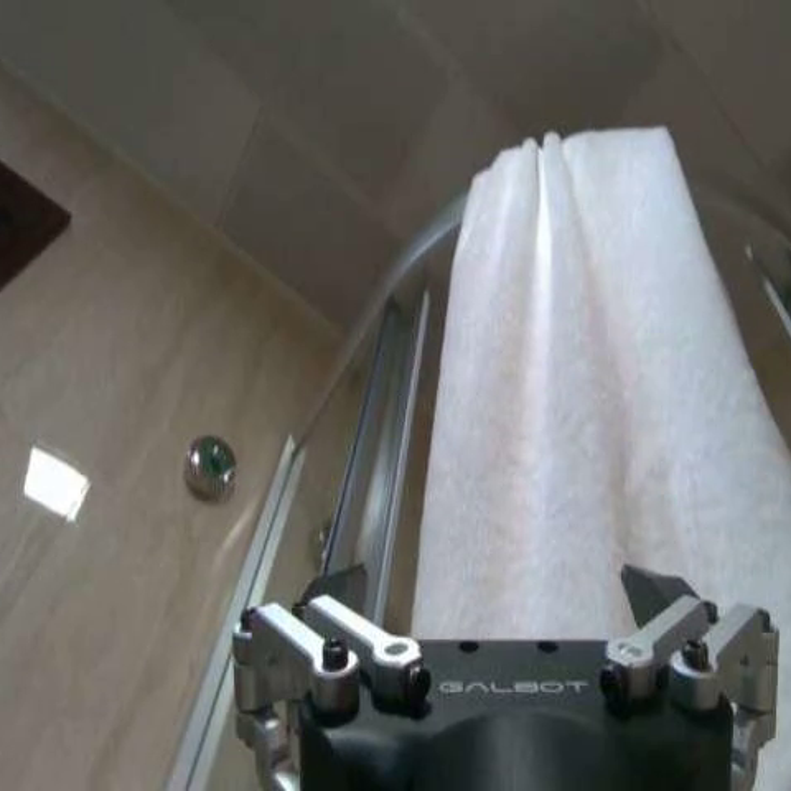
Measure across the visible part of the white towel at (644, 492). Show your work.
Physical span: about 25.5 cm
Edge pixels: (417, 580), (782, 440)
Span in pixels = sqrt((782 - 417)^2 + (580 - 440)^2) = 391 px
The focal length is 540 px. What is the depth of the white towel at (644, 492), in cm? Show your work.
Depth = focal length * physical span / span in pixels = 540 * 25.5 / 391 = 35.2 cm
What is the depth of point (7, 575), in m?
0.720
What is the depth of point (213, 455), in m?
0.972
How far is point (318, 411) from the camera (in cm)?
102.5
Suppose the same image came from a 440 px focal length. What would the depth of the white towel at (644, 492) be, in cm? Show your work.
Depth = focal length * physical span / span in pixels = 440 * 25.5 / 391 = 28.7 cm
